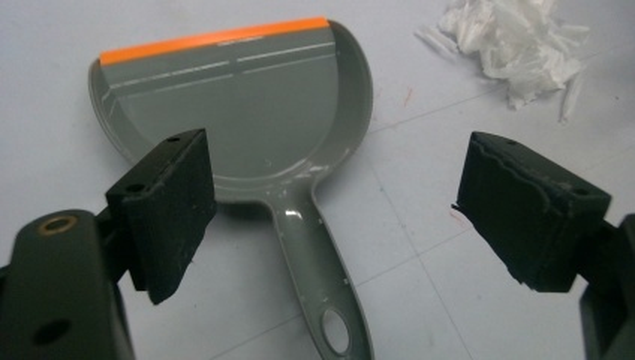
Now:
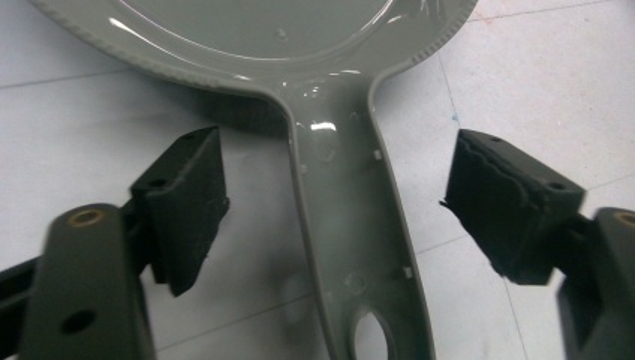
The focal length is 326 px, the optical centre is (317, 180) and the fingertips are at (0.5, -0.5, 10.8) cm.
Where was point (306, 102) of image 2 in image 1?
[280, 200]
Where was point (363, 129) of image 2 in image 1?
[312, 208]
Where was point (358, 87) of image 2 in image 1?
[307, 185]
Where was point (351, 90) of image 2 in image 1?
[303, 188]
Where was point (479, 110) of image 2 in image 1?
[398, 181]
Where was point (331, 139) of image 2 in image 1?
[298, 218]
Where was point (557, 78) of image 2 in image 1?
[448, 152]
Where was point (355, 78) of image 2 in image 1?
[306, 180]
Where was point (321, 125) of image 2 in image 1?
[291, 211]
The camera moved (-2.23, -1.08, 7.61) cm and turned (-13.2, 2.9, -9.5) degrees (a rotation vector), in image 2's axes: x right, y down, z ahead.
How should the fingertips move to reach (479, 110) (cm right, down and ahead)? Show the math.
Match in image 1: (398, 181)
Lens distortion: small
With the camera's turn undone = (398, 181) rotated by (13.2, -2.9, 9.5) degrees = (387, 118)
Shift in x = 387 - 479 = -92 px
Pixels from centre = 387 - 317 = 70 px
Depth = (focal length · move right - pixels from centre · move ahead) / shift = (326 · (-2.23) - 70 · 7.61) / (-92) = (-726.98 - 532.7) / (-92) = -1259.68 / (-92) = 13.7 cm
Right of the camera = (x - centre x) · depth / focal length = (479 - 317) · 13.7 / 326 = 6.8 cm
Down from the camera = (y - centre y) · depth / focal length = (110 - 180) · 13.7 / 326 = -2.9 cm
Offset = (right, down, depth) - fingertips = (6.8, -2.9, 13.7) - (0.5, -0.5, 10.8) = (6.3, -2.4, 2.9) cm
Would closing now pinch that exact spot? no
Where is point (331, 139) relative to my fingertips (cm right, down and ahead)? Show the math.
Match in image 1: (298, 218)
Lens distortion: small
With the camera's turn undone = (298, 218) rotated by (13.2, -2.9, 9.5) degrees = (282, 138)
Shift in x = 282 - 331 = -49 px
Pixels from centre = 282 - 317 = -35 px
Depth = (focal length · move right - pixels from centre · move ahead) / shift = (326 · (-2.23) - (-35) · 7.61) / (-49) = (-726.98 - (-266.35)) / (-49) = -460.63 / (-49) = 9.4 cm
Right of the camera = (x - centre x) · depth / focal length = (331 - 317) · 9.4 / 326 = 0.4 cm
Down from the camera = (y - centre y) · depth / focal length = (139 - 180) · 9.4 / 326 = -1.2 cm
Offset = (right, down, depth) - fingertips = (0.4, -1.2, 9.4) - (0.5, -0.5, 10.8) = (-0.1, -0.7, -1.4) cm
Would closing now pinch that exact spot? maybe
